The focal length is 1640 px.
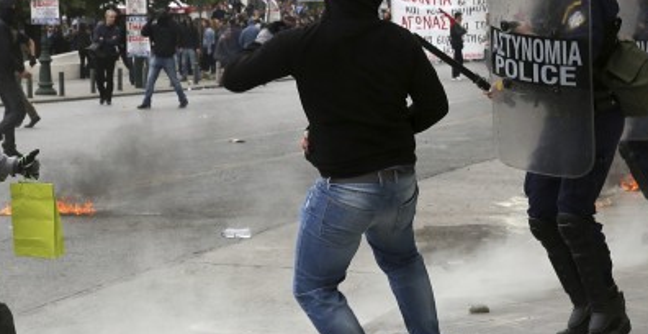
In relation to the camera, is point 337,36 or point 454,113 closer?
point 337,36

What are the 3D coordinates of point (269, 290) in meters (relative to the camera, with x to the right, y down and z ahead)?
(-0.32, 0.71, 9.50)

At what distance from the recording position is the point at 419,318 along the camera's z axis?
625cm

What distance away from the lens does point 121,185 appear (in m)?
15.0

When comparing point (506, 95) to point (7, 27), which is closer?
point (506, 95)

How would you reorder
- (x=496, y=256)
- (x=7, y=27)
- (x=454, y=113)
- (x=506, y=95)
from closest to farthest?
(x=506, y=95) → (x=496, y=256) → (x=7, y=27) → (x=454, y=113)

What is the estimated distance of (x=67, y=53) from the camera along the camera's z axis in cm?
4694

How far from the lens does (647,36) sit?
10.1 meters

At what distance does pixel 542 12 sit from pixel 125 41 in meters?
31.1

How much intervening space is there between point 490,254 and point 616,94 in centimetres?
369

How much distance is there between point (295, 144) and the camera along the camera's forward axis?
19.5 metres

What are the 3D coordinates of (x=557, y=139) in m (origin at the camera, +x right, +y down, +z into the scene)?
(0.98, -0.11, 6.91)

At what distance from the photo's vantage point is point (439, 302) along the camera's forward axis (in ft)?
29.0

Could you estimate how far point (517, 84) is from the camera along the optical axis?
6.94 m

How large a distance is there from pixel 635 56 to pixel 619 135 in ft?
1.29

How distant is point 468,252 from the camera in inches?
422

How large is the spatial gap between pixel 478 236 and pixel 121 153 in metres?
7.89

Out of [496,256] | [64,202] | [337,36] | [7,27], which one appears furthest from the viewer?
[7,27]

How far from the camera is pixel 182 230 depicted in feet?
39.8

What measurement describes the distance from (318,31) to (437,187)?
887 cm

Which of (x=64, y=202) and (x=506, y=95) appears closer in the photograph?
(x=506, y=95)

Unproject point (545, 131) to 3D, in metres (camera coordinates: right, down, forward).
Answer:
(0.94, -0.15, 6.92)

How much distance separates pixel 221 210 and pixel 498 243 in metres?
2.90
